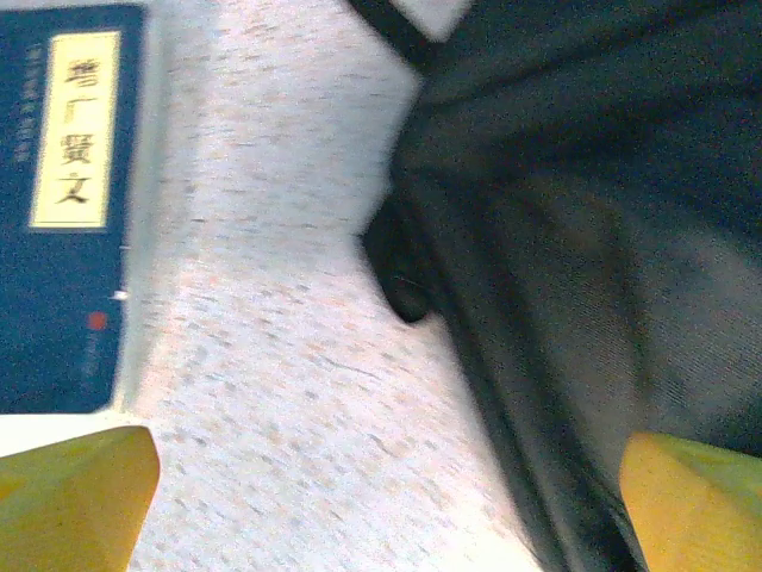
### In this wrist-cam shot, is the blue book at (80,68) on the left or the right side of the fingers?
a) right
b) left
b)

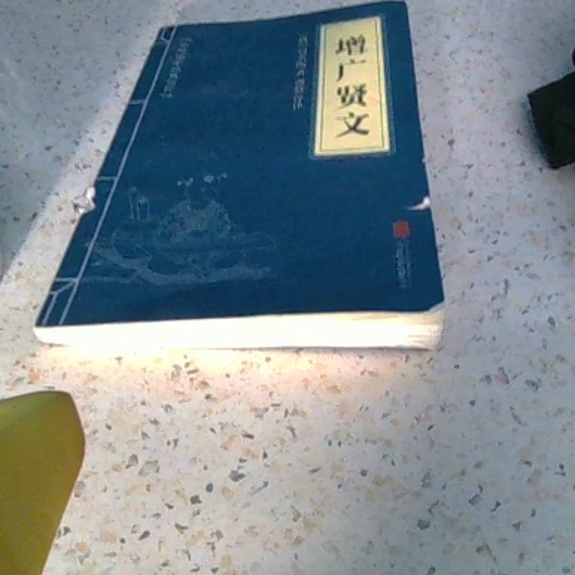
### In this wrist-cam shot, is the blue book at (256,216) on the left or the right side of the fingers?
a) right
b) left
b)

